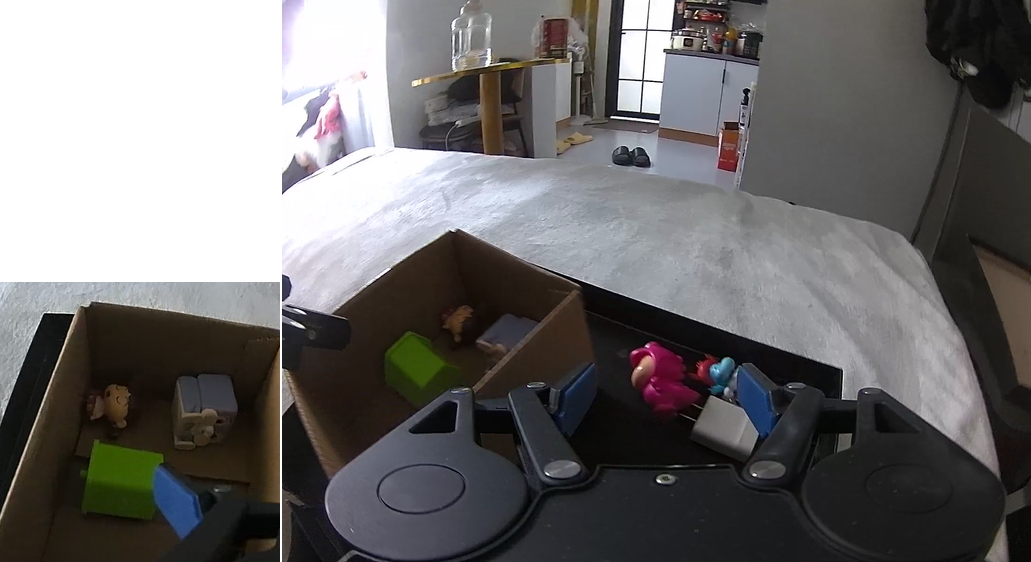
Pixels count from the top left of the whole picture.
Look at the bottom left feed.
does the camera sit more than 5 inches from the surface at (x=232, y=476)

yes

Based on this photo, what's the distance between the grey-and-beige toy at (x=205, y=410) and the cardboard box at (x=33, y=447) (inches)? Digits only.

5.1

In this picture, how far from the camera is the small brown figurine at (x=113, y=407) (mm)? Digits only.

289

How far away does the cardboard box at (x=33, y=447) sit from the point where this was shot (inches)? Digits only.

7.9

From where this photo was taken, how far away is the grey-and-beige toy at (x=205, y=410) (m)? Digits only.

0.272

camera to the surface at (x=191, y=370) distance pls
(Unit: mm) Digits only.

298

